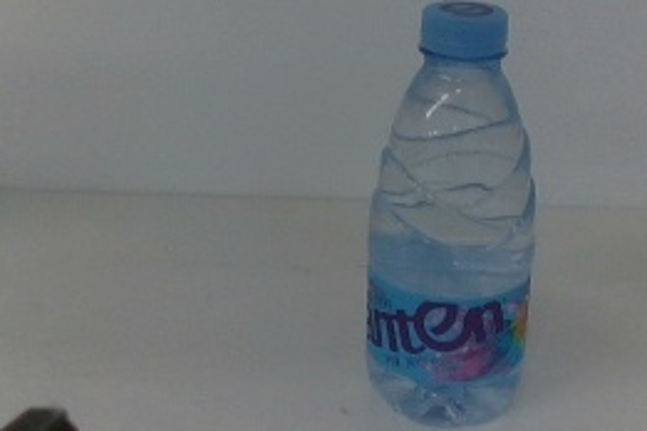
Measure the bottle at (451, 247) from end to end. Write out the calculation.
Actual span ≈ 16.9 cm
Edge pixels: (446, 425), (458, 1)
Span in the image = sqrt((458 - 446)^2 + (425 - 1)^2) = 424 px
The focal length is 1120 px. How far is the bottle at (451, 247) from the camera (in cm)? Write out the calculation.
Distance = focal length * actual span / span in the image = 1120 * 16.9 / 424 = 44.6 cm
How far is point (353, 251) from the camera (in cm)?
61.3
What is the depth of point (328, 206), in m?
0.667
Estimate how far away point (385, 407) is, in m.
0.471
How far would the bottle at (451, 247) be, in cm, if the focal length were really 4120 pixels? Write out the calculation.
Distance = focal length * actual span / span in the image = 4120 * 16.9 / 424 = 164.2 cm
